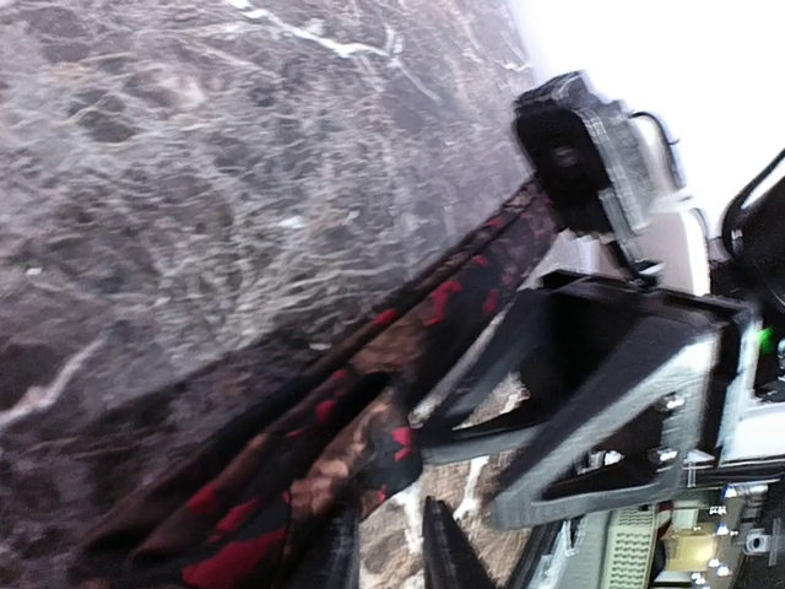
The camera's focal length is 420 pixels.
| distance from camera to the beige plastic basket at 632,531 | 55.2cm. |
